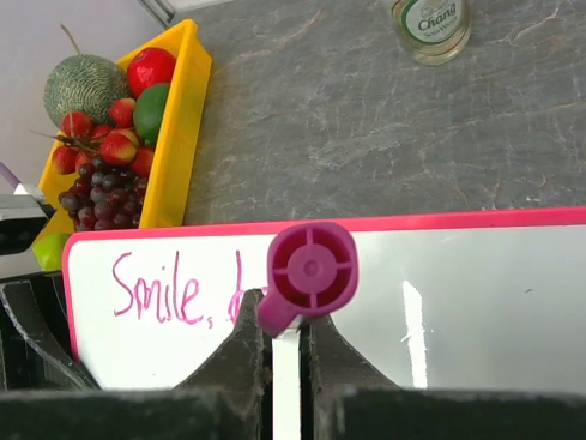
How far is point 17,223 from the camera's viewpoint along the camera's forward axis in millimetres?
326

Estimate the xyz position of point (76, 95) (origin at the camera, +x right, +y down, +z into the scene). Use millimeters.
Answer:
(-280, -161, 612)

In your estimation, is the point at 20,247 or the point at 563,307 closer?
the point at 563,307

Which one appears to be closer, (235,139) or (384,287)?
(384,287)

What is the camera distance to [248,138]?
1.799 ft

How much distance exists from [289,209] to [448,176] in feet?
0.50

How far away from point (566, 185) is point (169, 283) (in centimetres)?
27.8

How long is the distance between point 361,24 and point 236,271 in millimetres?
409

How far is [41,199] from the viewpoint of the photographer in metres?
0.36

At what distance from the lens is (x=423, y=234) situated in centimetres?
17.4

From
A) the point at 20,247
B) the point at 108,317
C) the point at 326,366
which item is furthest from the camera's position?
the point at 20,247

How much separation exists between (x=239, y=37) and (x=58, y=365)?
512 millimetres

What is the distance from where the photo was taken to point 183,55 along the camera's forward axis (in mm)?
594

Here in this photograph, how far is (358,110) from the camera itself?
47.5cm

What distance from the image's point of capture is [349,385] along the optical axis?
0.275ft

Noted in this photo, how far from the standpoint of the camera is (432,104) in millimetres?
430

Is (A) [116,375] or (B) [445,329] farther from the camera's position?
(A) [116,375]

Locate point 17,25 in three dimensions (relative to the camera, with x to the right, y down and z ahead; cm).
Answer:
(-41.1, -28.9, 71.1)

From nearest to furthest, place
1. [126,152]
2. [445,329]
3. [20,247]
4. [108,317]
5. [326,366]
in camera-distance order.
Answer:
[326,366], [445,329], [108,317], [20,247], [126,152]

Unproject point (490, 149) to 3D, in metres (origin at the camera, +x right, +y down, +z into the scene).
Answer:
(0.158, -0.056, 0.376)

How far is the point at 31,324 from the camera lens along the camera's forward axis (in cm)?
31.4

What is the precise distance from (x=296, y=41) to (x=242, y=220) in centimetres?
24.9

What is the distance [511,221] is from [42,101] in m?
0.78
